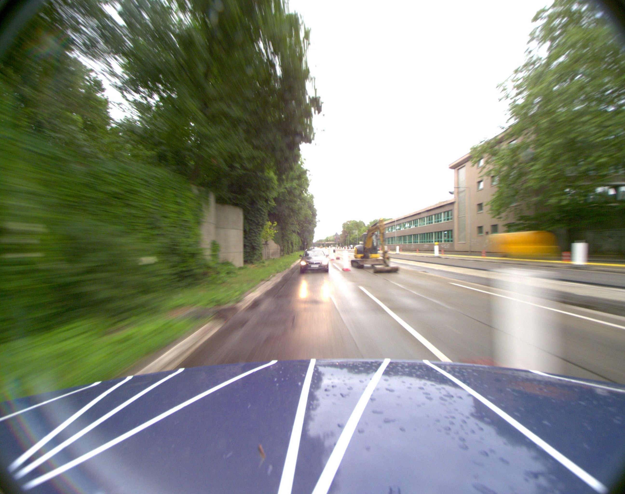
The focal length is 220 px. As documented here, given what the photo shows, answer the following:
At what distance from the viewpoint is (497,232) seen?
32.4m

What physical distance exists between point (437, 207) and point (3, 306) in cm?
5552

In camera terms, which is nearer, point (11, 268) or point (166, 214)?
point (11, 268)

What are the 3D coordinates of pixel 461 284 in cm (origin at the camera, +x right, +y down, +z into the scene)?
(581, 139, 863)

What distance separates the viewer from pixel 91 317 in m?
4.35

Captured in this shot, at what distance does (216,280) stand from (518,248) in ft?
120

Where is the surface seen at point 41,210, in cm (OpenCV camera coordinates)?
(-454, -64, 366)

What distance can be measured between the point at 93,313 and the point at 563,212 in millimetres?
35588

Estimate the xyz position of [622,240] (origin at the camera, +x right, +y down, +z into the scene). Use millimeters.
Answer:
(30743, -921, 21828)

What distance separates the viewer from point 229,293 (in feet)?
23.5

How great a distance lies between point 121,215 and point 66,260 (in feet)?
7.23

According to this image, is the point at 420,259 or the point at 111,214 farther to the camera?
the point at 420,259

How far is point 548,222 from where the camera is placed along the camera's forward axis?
23.1 meters

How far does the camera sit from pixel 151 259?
5.84 metres

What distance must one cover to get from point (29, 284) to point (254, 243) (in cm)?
1365

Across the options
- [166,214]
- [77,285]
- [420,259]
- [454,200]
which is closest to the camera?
[77,285]

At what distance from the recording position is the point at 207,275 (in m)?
8.31

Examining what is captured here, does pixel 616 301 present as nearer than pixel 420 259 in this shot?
Yes

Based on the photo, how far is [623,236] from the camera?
19.0 meters

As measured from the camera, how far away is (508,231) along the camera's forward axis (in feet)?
89.3

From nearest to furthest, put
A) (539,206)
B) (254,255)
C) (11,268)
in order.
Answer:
(11,268), (254,255), (539,206)

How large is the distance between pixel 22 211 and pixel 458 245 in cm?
4899

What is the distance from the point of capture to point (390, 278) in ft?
35.2
